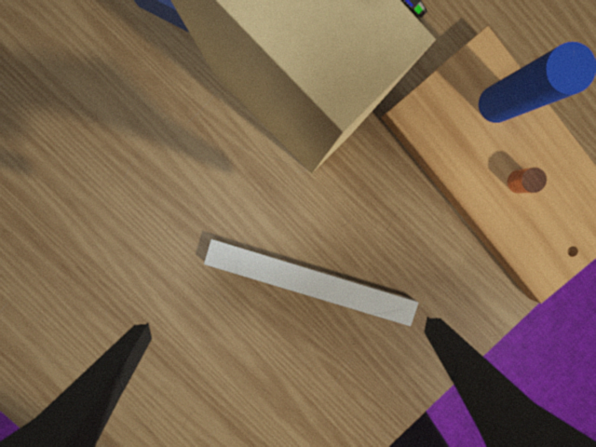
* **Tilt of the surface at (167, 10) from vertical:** 1°
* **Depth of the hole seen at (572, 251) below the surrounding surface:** 0.6 cm
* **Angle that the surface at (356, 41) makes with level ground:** 0°
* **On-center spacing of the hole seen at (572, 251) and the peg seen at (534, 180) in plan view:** 5.2 cm
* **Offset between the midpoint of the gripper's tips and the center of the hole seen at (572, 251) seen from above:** 16.5 cm
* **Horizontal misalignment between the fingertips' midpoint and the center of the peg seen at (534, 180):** 14.2 cm
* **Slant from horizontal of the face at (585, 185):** 0°
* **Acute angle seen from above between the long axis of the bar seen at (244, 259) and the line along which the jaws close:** 18°
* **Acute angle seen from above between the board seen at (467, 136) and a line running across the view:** 49°
